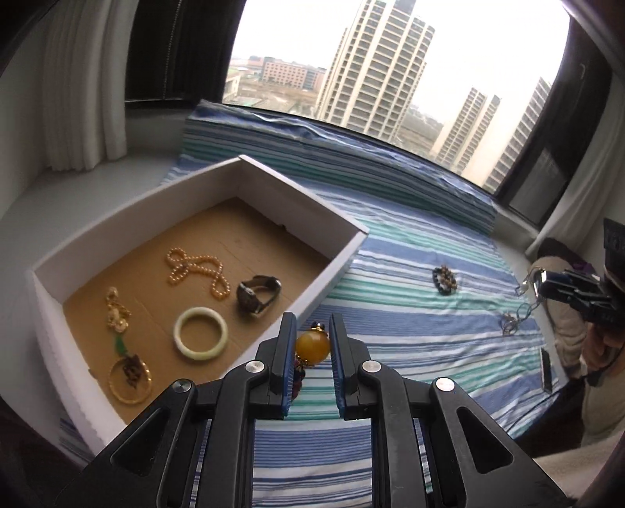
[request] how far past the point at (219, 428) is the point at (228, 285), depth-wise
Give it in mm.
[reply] 307 mm.
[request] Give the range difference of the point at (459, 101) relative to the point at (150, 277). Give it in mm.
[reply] 312 mm.
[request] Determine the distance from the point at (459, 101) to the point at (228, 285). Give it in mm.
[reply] 971 mm.
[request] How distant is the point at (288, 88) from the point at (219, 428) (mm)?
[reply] 819 mm.
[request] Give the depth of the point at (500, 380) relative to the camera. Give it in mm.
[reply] 359 mm.
